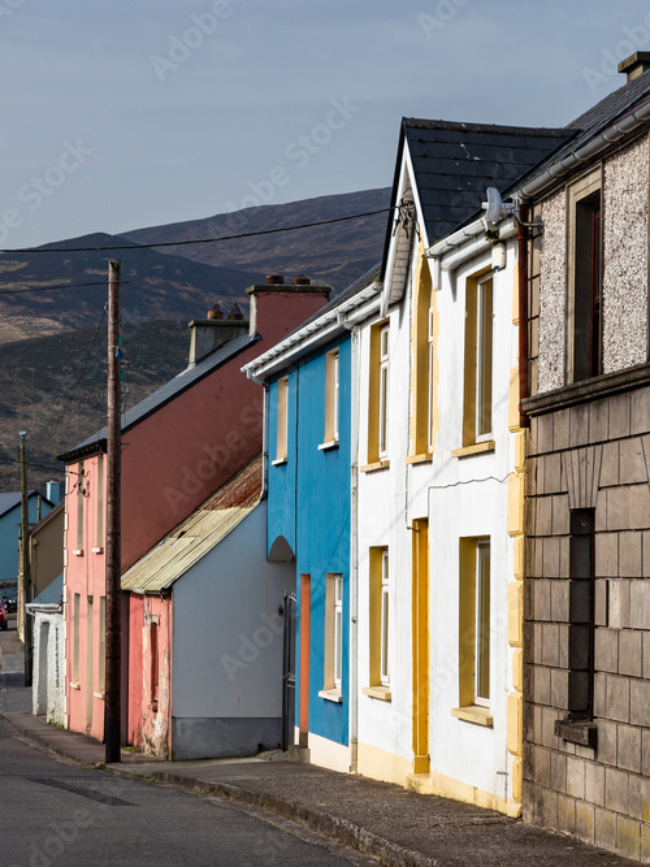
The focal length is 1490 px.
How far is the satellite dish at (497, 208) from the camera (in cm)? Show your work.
Edges: (493, 186), (493, 229)
Physical span ≈ 38.4 cm
Apparent span = 229 − 186 = 43 px
Depth = focal length × physical span ÷ apparent span = 1490 × 38.4 ÷ 43 = 1330.6 cm
